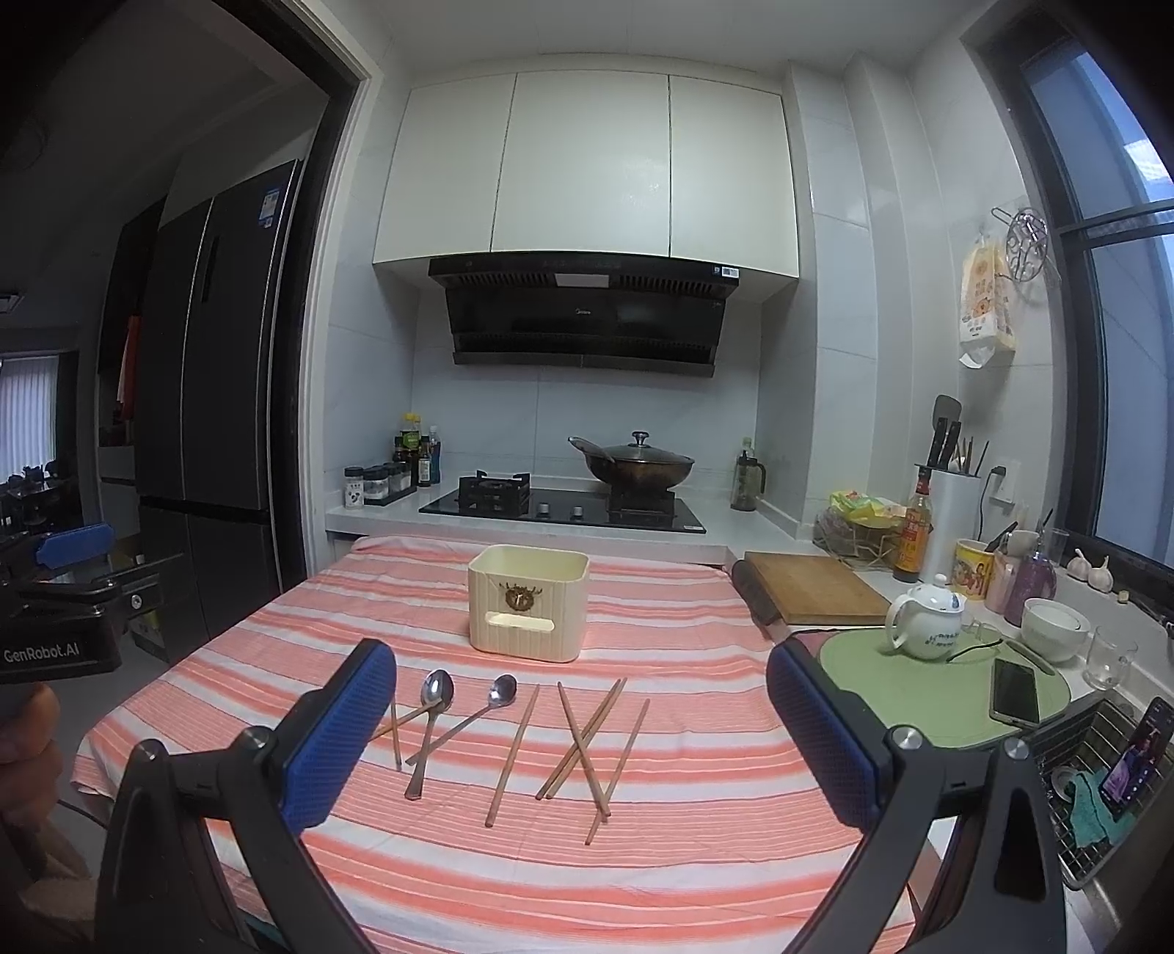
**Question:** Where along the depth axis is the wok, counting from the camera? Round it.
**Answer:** 1.18 meters

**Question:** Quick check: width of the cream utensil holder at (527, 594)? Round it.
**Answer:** 0.16 meters

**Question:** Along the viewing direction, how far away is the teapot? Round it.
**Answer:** 0.44 meters

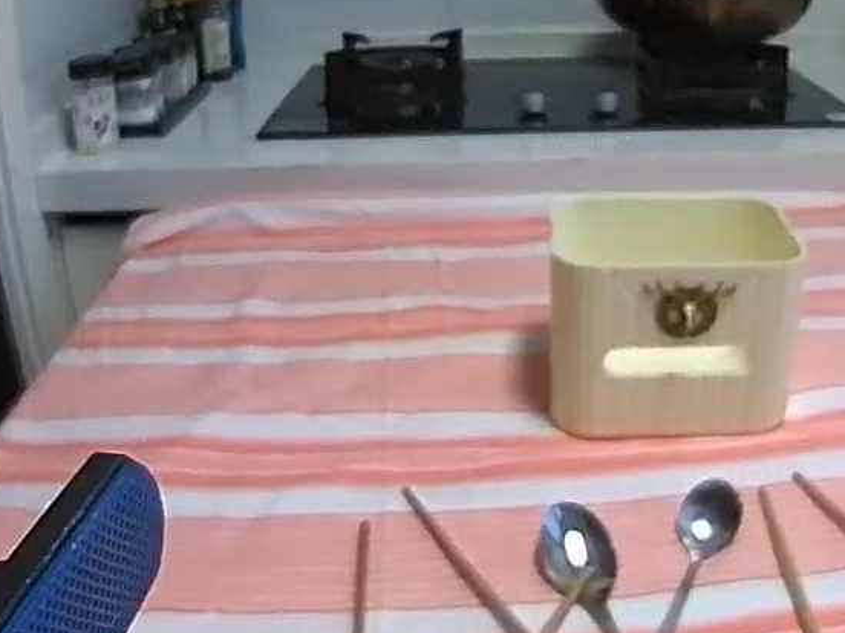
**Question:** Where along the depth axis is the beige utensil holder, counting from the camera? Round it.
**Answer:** 0.58 meters

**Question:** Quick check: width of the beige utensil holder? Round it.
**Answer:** 0.16 meters

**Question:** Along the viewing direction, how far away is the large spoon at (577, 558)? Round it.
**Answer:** 0.47 meters

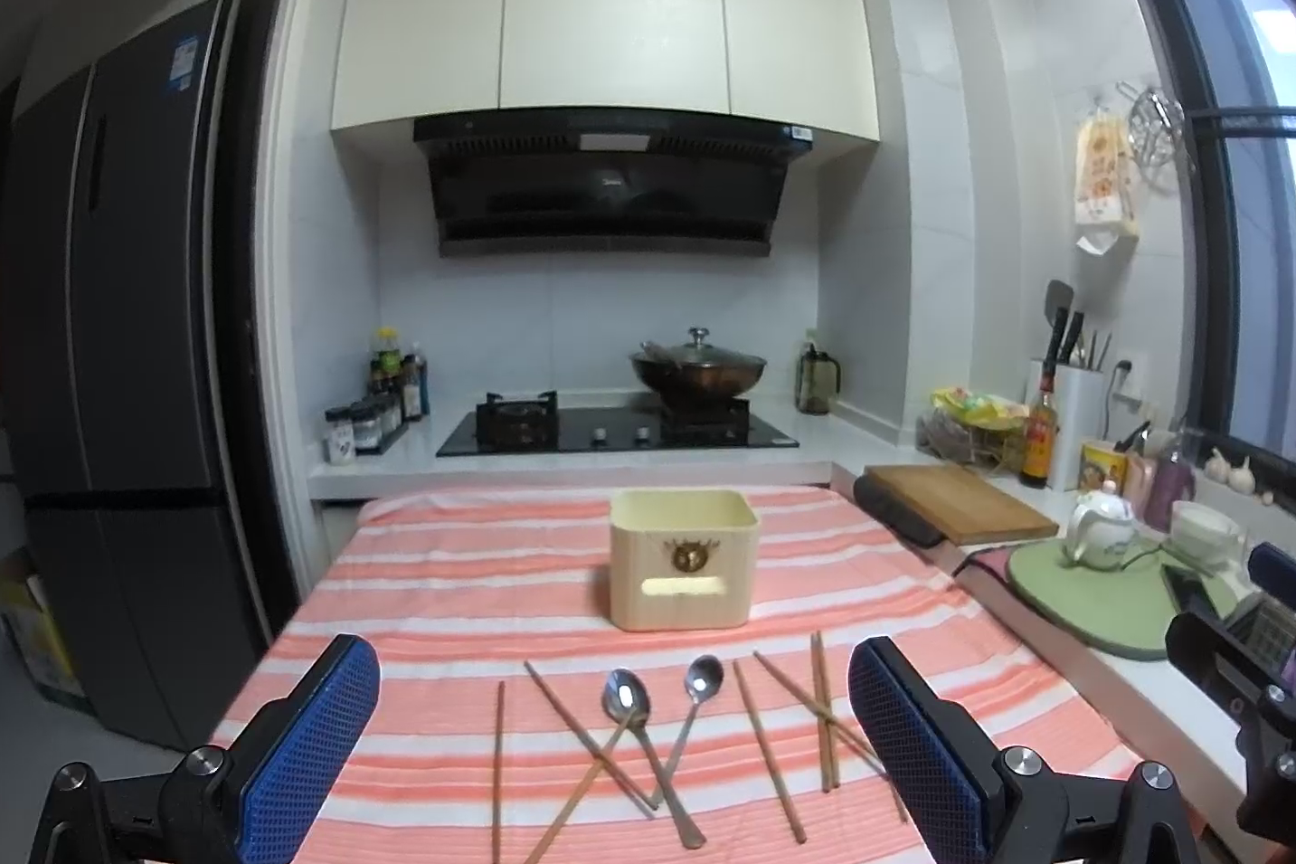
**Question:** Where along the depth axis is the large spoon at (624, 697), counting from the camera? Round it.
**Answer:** 0.48 meters

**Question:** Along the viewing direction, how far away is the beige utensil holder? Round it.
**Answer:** 0.58 meters

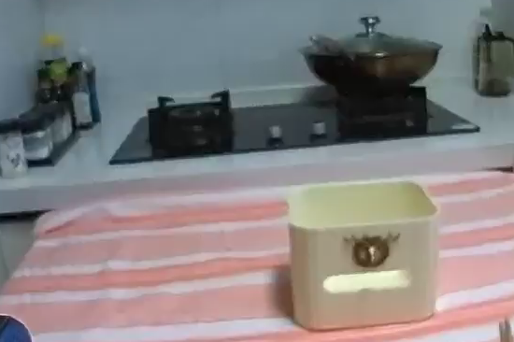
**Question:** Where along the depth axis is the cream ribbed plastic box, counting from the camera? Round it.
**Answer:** 0.59 meters

